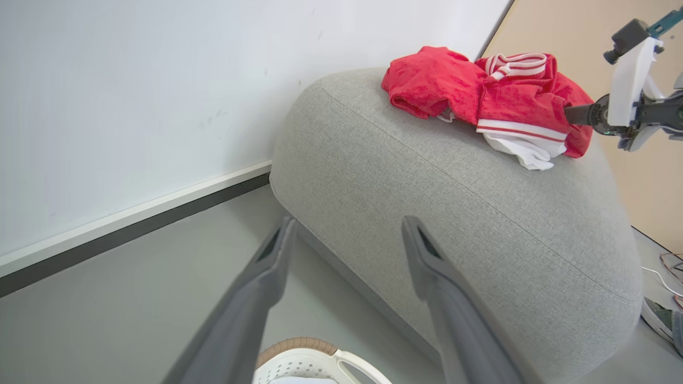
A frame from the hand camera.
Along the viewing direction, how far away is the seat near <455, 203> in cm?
31.5
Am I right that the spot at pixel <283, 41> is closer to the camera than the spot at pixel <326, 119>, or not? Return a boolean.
false
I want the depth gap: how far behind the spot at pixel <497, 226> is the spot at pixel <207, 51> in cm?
8.2
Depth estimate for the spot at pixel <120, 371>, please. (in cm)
32.2
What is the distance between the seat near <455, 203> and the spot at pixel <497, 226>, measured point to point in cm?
5.3
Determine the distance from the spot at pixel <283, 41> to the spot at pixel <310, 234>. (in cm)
35.0
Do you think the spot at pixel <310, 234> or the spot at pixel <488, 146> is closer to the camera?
spot at pixel <488, 146>
